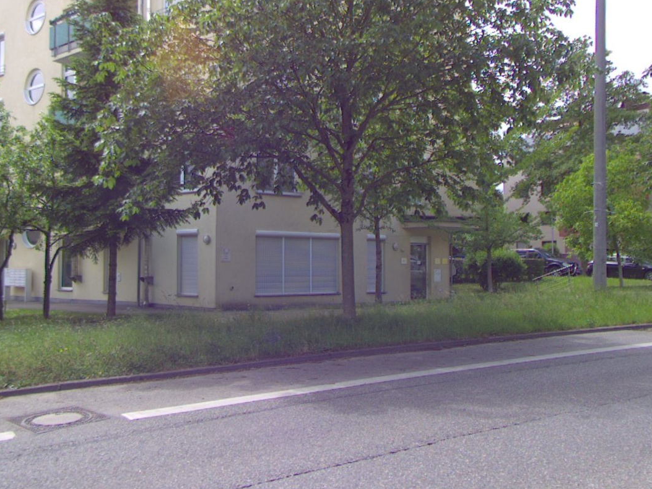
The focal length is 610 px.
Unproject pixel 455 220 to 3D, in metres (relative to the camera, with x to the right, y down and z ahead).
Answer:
(4.85, -0.91, 24.03)

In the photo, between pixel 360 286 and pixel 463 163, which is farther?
pixel 360 286

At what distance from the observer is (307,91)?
30.9 feet

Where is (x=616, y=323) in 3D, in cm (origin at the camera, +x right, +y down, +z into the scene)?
(589, 155, 1343)

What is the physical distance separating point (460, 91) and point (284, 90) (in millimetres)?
3226

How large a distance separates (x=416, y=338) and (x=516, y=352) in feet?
5.32

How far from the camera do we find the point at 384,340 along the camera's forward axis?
10050 mm

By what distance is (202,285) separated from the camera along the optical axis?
18929 mm

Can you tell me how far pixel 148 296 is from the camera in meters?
20.1

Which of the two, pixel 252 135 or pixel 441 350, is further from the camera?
pixel 252 135

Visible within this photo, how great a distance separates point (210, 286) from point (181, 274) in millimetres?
1447

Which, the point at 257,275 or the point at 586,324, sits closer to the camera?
the point at 586,324

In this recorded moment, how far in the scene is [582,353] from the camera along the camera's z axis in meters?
9.25

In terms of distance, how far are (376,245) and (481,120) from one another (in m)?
11.3

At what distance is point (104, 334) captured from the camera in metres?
9.36

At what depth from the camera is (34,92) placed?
83.0 feet

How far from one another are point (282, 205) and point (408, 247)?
761cm

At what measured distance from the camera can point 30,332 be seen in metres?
9.54

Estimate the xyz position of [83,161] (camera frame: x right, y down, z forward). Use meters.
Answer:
(-5.84, -1.94, 14.09)

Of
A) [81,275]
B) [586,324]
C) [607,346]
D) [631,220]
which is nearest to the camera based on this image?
[607,346]

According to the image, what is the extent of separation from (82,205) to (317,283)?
31.7 ft

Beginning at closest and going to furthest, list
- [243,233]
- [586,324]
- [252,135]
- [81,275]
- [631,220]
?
[252,135] → [586,324] → [243,233] → [81,275] → [631,220]

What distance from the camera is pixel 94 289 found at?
850 inches
